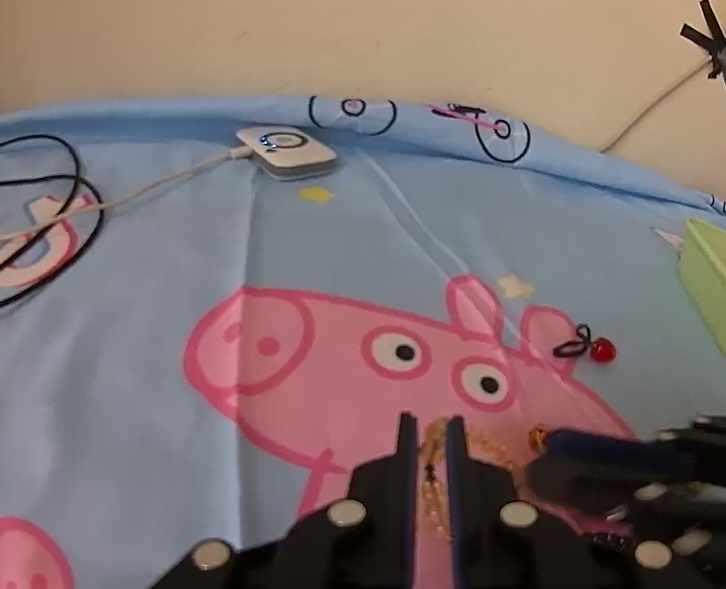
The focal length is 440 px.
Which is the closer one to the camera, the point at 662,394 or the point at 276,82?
the point at 662,394

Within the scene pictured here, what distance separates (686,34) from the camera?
350mm

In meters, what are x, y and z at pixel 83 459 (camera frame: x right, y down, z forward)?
(-0.113, 0.060, 0.137)

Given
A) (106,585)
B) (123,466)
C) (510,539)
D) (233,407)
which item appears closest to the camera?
(510,539)

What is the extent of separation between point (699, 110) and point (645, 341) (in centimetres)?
43.2

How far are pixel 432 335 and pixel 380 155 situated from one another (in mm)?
217

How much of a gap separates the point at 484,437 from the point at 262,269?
146 mm

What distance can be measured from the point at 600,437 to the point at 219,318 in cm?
17.6

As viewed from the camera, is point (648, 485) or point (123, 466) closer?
point (648, 485)

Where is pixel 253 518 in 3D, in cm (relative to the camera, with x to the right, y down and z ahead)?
(-4.1, 7.8, 13.6)

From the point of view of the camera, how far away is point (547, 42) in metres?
0.37

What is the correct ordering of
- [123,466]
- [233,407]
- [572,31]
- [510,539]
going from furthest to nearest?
[572,31] > [233,407] > [123,466] > [510,539]

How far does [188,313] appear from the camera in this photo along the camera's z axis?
205 millimetres

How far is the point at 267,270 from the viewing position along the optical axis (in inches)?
9.34

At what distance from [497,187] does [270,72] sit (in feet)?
0.78

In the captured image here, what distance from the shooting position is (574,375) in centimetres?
21.3

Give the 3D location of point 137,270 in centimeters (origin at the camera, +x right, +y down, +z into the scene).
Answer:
(-12.8, -1.5, 22.1)

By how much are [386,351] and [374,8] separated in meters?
0.32

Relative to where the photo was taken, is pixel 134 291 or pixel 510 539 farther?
pixel 134 291

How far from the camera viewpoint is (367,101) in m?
0.37

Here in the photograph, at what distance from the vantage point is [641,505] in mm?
100

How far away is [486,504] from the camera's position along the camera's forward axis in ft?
0.25

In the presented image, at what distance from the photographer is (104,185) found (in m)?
0.28
